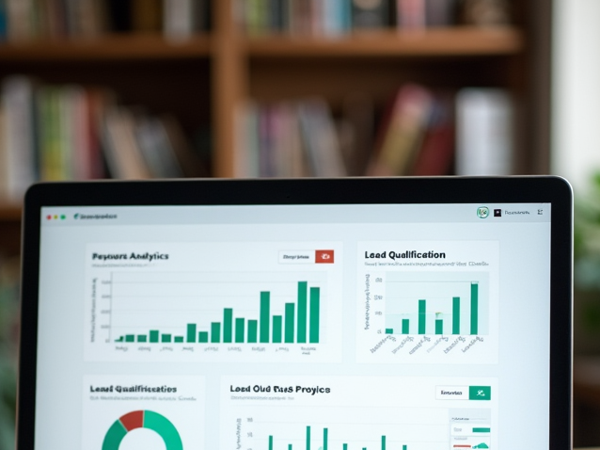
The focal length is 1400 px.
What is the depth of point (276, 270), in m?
0.816
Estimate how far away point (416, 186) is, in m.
0.804
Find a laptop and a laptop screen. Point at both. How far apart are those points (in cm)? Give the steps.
Laptop: pixel (282, 423), depth ≈ 80.6 cm
Laptop screen: pixel (296, 361), depth ≈ 81.0 cm
Offset across the image ≈ 3.6 cm
Depth offset = 81.0 − 80.6 = 0.4 cm
Distance = √(offset across the image² + depth offset²) = √(3.6² + 0.4²) = 3.6 cm
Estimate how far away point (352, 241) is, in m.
0.810
